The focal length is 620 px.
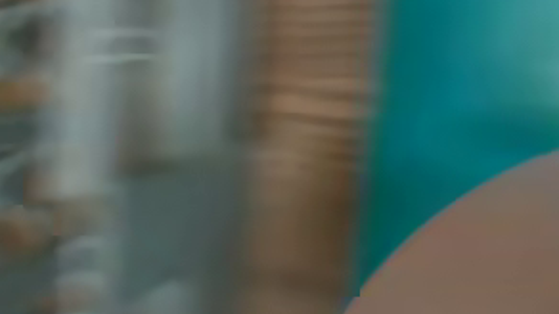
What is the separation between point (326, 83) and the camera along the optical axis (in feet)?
0.716

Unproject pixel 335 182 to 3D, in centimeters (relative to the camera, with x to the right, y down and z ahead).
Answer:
(2.0, 1.0, 22.2)

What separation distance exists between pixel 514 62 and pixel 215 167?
10.3cm

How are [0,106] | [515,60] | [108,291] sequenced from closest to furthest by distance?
[108,291] → [515,60] → [0,106]

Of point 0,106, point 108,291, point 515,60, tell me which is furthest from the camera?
point 0,106

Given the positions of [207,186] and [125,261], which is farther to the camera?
[207,186]

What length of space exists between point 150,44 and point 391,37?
0.279 feet

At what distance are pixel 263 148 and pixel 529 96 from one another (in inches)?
3.63

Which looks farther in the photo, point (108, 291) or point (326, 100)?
point (326, 100)

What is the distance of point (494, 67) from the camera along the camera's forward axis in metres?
0.202

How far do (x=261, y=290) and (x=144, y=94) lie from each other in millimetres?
102

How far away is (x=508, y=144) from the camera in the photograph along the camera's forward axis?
0.667ft

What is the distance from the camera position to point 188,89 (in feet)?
0.599

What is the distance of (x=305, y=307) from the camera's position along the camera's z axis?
9.09 inches

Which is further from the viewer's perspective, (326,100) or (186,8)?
(326,100)

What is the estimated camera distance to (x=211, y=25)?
18.9cm

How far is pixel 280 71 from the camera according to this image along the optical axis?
22.2 centimetres

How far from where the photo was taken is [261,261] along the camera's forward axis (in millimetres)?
233

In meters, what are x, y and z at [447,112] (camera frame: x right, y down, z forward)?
(0.056, -0.015, 0.207)

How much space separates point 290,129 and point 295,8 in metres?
0.041

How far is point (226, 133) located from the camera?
214 millimetres

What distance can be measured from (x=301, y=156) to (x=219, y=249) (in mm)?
46

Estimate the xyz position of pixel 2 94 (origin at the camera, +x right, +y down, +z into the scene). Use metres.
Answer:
(-0.102, -0.023, 0.237)
